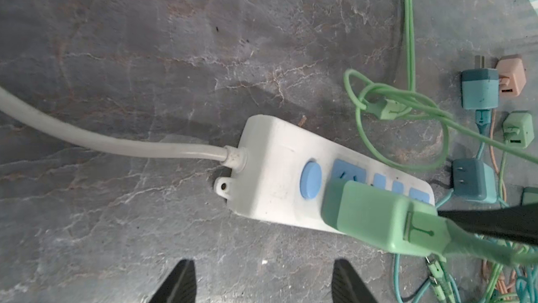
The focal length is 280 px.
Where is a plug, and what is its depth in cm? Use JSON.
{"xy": [517, 125], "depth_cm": 40.5}
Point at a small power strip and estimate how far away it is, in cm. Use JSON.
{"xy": [276, 189], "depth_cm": 14.6}
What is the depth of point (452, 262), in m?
0.32
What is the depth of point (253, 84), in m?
0.17
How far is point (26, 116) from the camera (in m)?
0.11
